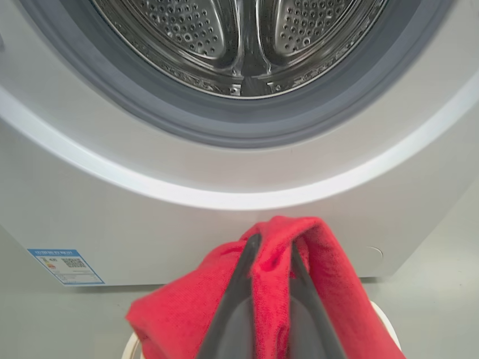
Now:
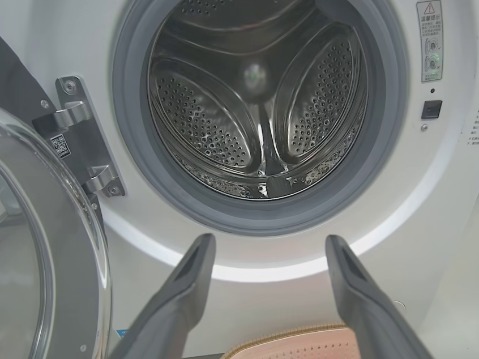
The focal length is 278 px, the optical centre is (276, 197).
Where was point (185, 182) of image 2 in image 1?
[106, 42]
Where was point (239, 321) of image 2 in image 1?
[187, 250]
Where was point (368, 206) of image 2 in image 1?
[374, 123]
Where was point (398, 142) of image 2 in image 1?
[446, 24]
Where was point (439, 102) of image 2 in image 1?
out of view
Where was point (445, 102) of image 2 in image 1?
out of view
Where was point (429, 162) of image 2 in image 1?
[476, 69]
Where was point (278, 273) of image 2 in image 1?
[239, 198]
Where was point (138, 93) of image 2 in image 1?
out of view
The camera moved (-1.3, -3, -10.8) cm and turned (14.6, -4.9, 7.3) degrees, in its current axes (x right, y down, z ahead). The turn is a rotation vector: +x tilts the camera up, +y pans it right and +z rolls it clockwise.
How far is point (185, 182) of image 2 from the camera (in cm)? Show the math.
Same point in image 1: (106, 42)
Lens distortion: too large to triangulate
Depth by eye ≈ 36.6 cm
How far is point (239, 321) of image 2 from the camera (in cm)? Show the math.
Same point in image 1: (187, 250)
Lens distortion: small
Corrected for the turn = (187, 250) rotated by (-14.6, 4.9, -7.3) degrees = (218, 337)
Parallax in x = 218 - 239 = -21 px
Pixels from centre = 218 - 276 = -58 px
Depth = (focal length * move right - pixels from centre * move ahead) / parallax = (278 * (-1.3) - (-58) * (-10.8)) / (-21) = (-361.4 - 626.4) / (-21) = -987.8 / (-21) = 47.0 cm
